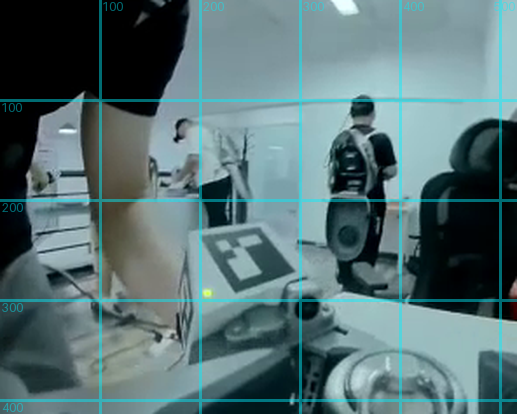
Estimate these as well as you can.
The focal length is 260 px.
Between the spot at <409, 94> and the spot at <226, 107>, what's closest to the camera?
The spot at <409, 94>.
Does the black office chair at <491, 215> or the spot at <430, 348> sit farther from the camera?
The black office chair at <491, 215>.
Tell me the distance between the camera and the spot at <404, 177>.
270 cm.
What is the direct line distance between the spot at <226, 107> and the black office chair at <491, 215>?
429 cm.
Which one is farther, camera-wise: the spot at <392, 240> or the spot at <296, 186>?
The spot at <296, 186>.
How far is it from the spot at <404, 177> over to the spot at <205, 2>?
333 cm.
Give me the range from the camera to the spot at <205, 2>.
316 cm.
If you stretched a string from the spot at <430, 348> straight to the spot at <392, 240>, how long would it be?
265 cm.
